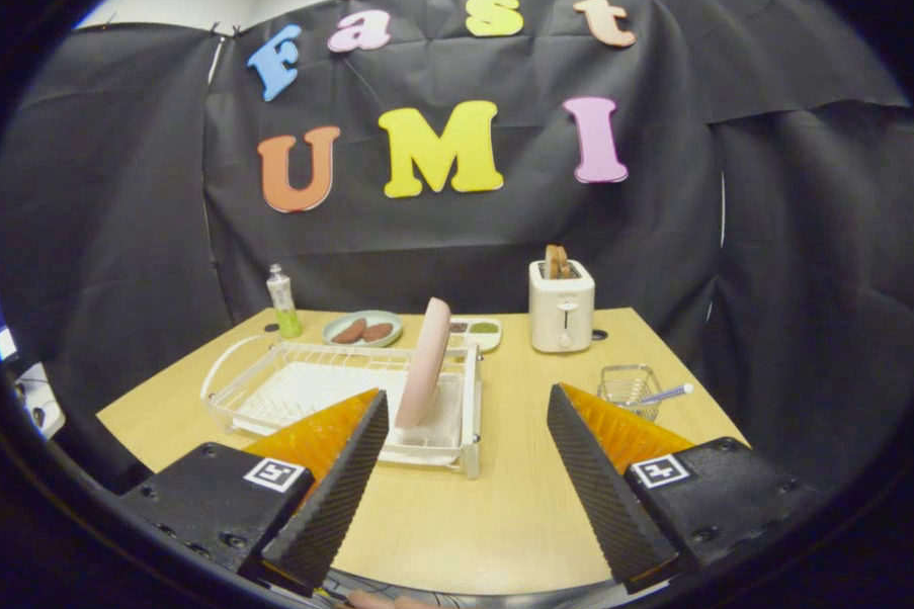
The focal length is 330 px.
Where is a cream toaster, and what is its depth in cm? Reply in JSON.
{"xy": [561, 299], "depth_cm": 59.5}
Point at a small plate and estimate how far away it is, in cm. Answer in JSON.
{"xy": [371, 315], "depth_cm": 87.1}
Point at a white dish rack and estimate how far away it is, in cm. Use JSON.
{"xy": [309, 375], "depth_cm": 54.0}
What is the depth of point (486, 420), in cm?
43.5
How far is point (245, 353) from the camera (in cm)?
62.3
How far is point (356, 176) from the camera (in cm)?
90.3
